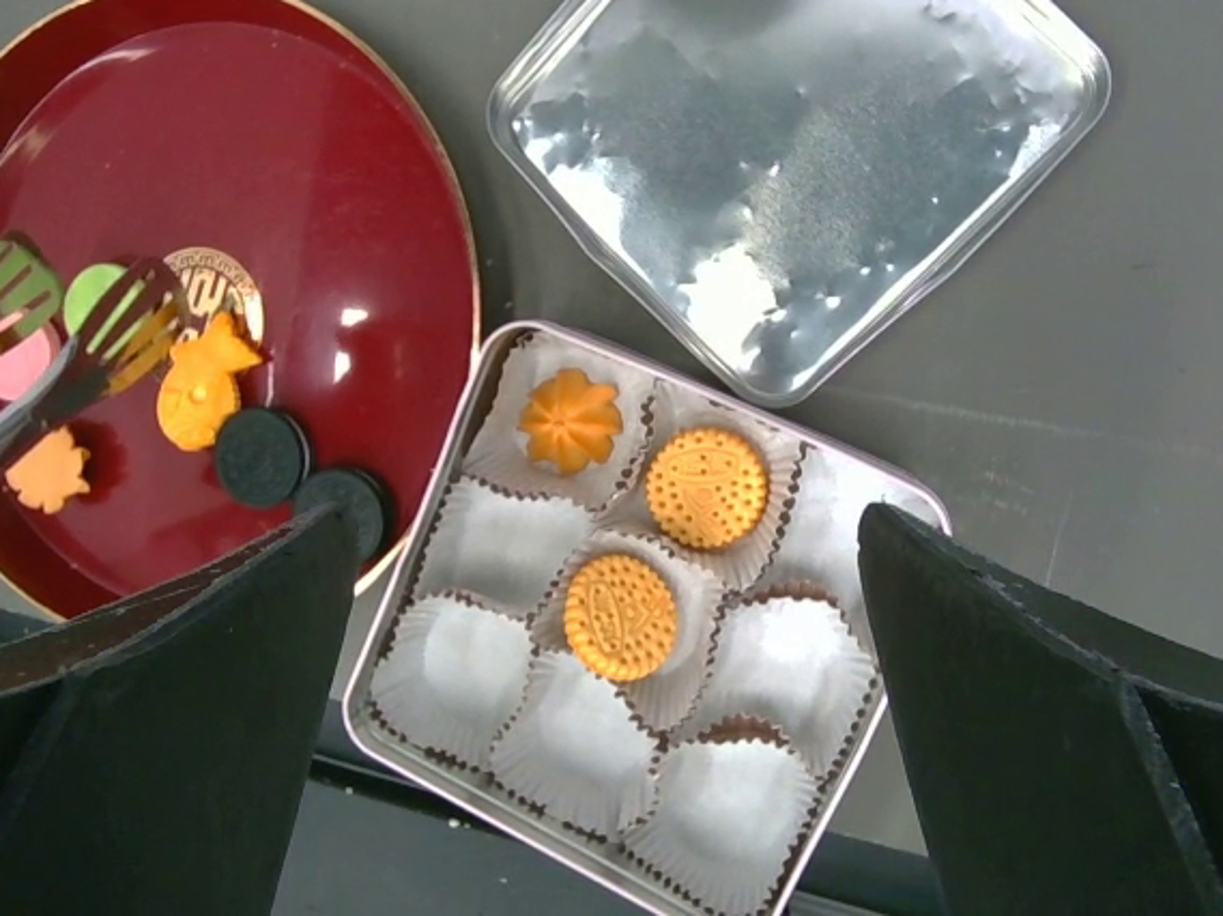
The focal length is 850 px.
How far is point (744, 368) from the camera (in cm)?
34.5
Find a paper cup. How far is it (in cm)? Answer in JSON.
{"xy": [572, 755], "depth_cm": 34.8}
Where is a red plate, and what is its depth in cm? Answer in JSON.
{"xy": [177, 115], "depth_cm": 39.5}
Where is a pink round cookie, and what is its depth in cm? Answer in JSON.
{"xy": [9, 373], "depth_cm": 40.9}
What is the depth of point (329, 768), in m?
0.401
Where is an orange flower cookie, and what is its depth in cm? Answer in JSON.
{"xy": [572, 420], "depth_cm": 34.5}
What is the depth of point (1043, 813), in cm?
8.6
